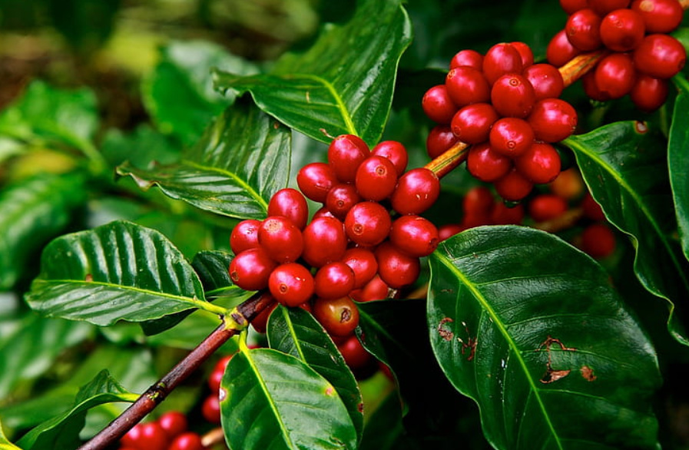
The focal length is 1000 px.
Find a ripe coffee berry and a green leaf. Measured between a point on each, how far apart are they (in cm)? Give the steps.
Ripe coffee berry: pixel (346, 156), depth ≈ 30.2 cm
Green leaf: pixel (115, 276), depth ≈ 31.7 cm
Gap across the image ≈ 8.2 cm
Depth gap = 31.7 - 30.2 = 1.5 cm
Total distance = sqrt(gap across the image^2 + depth gap^2) = sqrt(8.2^2 + 1.5^2) = 8.3 cm
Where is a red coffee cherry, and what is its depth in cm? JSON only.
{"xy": [660, 56], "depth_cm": 31.8}
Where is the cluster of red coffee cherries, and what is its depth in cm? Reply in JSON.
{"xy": [339, 234], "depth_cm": 29.4}
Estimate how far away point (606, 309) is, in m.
0.293
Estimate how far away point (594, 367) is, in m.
0.291
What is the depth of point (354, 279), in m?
0.293
